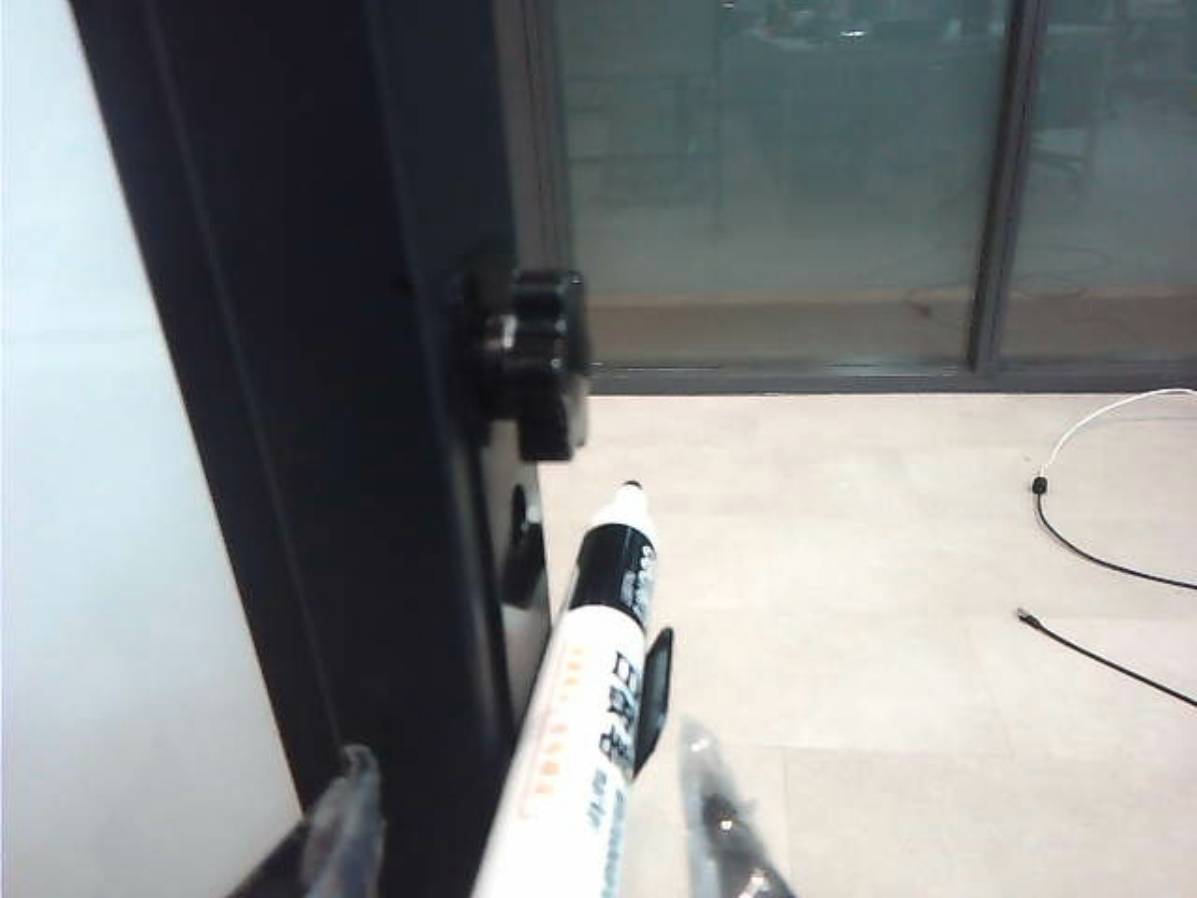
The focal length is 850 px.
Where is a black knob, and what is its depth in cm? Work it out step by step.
Position in the image: (537, 341)
Edges: (536, 270), (536, 459)
Apparent size = 459 - 270 = 189 px
True size: about 2.1 cm
Depth = focal length * true size / apparent size = 850 * 2.1 / 189 = 9.4 cm
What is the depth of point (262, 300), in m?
0.08
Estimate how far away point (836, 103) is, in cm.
191.2
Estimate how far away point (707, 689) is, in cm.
129.7
